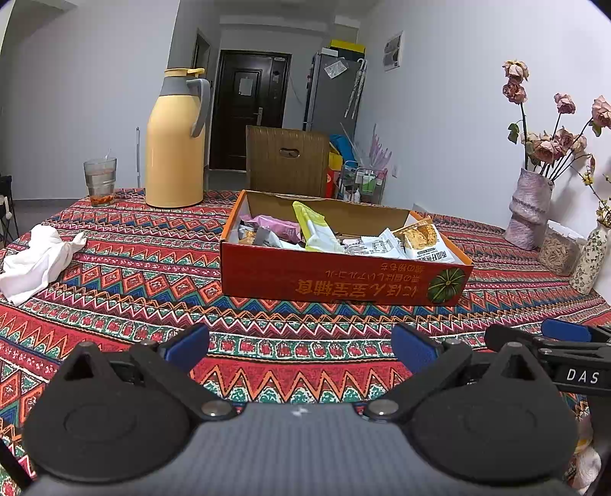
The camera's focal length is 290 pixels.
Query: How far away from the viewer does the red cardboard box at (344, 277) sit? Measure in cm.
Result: The depth is 32.0cm.
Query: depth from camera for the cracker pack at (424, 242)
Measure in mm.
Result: Roughly 351mm.
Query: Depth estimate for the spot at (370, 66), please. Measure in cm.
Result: Close to 241.2cm.
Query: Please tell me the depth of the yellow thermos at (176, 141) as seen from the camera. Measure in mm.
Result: Maybe 509mm.
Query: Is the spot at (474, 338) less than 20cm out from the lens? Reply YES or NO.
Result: NO
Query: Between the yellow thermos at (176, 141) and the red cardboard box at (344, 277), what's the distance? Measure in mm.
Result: Around 439mm.
